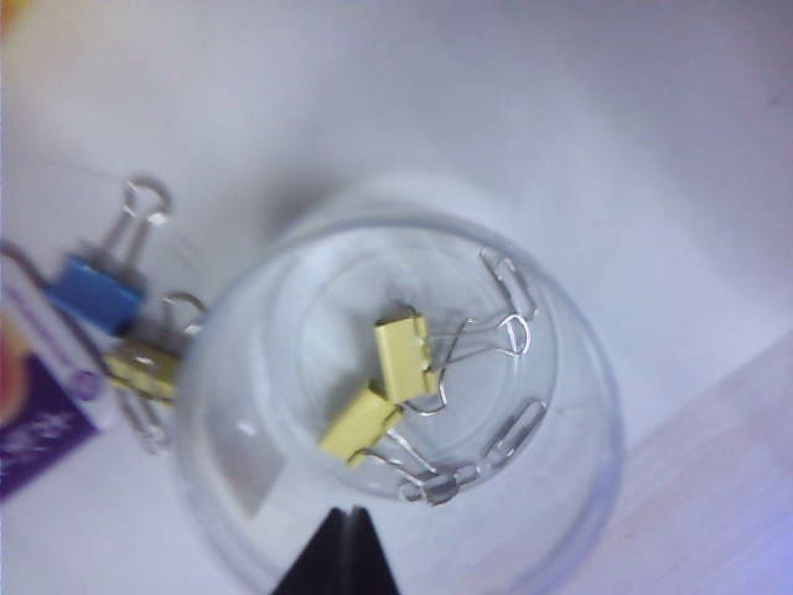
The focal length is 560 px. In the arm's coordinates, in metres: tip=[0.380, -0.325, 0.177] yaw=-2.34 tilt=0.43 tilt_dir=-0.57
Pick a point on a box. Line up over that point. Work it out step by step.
Box: pixel (409, 409)
Where the gripper would land: (400, 397)
Offset right in the picture: about 0.003 m
Offset up in the picture: about -0.007 m
Picture right, in the arm's axes = (cos(yaw), sin(yaw)) = (cos(-2.34), sin(-2.34)) = (-0.696, -0.718)
Picture up, in the arm's axes = (-sin(yaw), cos(yaw)) = (0.718, -0.696)
Move = offset right * picture right + offset up * picture up = 0.003 * (-0.696, -0.718) + (-0.007) * (0.718, -0.696) = (-0.007, 0.003) m
New position = tip + move = (0.380, -0.325) + (-0.007, 0.003) = (0.373, -0.322) m
Distance to move = sqrt((-0.007)^2 + 0.003^2) = 0.008 m
Already lined up (within 0.02 m)? 0.008 < 0.02, so yes
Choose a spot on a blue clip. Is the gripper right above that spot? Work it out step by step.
Blue clip: pixel (103, 286)
Where the gripper would land: (400, 397)
Offset right in the picture: about -0.096 m
Offset up in the picture: about 0.031 m
Picture right, in the arm's axes = (cos(yaw), sin(yaw)) = (cos(-2.34), sin(-2.34)) = (-0.696, -0.718)
Picture up, in the arm's axes = (-sin(yaw), cos(yaw)) = (0.718, -0.696)
Move = offset right * picture right + offset up * picture up = -0.096 * (-0.696, -0.718) + 0.031 * (0.718, -0.696) = (0.089, 0.047) m
New position = tip + move = (0.380, -0.325) + (0.089, 0.047) = (0.469, -0.278) m
Distance to move = sqrt(0.089^2 + 0.047^2) = 0.101 m
Lined up (within 0.02 m)? 0.101 >= 0.02, so no
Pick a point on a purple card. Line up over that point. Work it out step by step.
Purple card: pixel (36, 409)
Where the gripper would land: (400, 397)
Offset right in the picture: about -0.123 m
Offset up in the picture: about -0.011 m
Picture right, in the arm's axes = (cos(yaw), sin(yaw)) = (cos(-2.34), sin(-2.34)) = (-0.696, -0.718)
Picture up, in the arm's axes = (-sin(yaw), cos(yaw)) = (0.718, -0.696)
Move = offset right * picture right + offset up * picture up = -0.123 * (-0.696, -0.718) + (-0.011) * (0.718, -0.696) = (0.078, 0.096) m
New position = tip + move = (0.380, -0.325) + (0.078, 0.096) = (0.458, -0.229) m
Distance to move = sqrt(0.078^2 + 0.096^2) = 0.124 m
Already lined up (within 0.02 m)? 0.124 >= 0.02, so no
